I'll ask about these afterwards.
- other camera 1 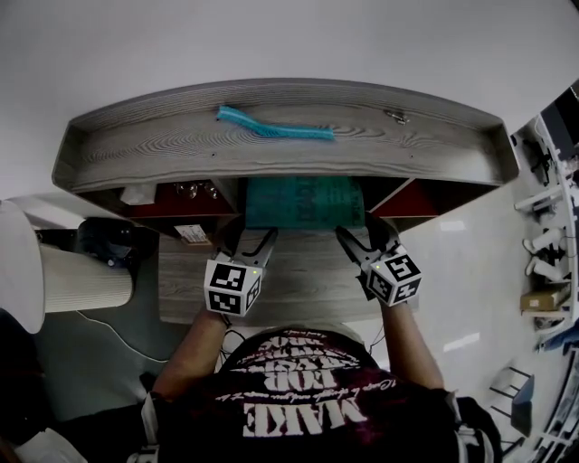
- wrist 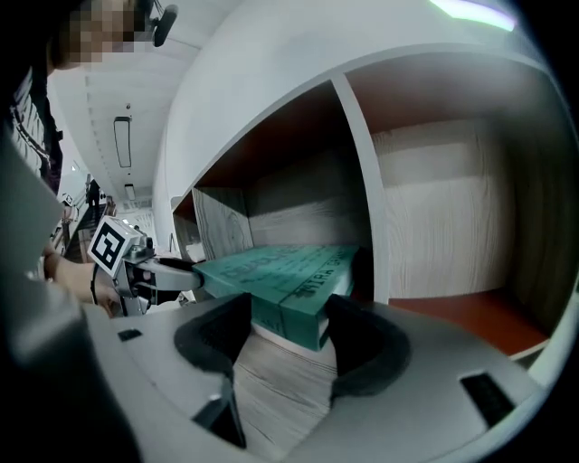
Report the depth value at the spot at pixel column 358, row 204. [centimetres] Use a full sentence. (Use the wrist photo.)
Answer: Relative to the camera, the spot at pixel column 358, row 204 sits at a depth of 19.9 centimetres.
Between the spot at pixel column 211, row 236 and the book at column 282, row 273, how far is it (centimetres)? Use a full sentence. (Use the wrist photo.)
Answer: The spot at pixel column 211, row 236 lies at a distance from the book at column 282, row 273 of about 22.5 centimetres.
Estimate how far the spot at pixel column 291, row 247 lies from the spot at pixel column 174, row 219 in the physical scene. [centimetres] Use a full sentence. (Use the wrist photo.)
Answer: Going straight from the spot at pixel column 174, row 219 to the spot at pixel column 291, row 247 covers 48.0 centimetres.
